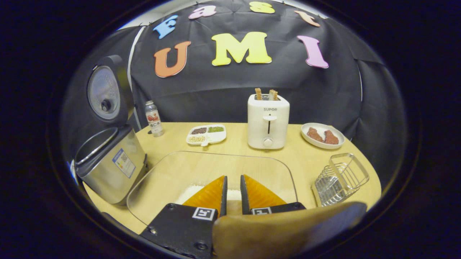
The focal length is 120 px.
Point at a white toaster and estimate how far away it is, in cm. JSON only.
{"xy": [268, 112], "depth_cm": 29.6}
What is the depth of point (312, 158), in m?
0.284
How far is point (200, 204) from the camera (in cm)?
7.6
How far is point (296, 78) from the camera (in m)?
0.520
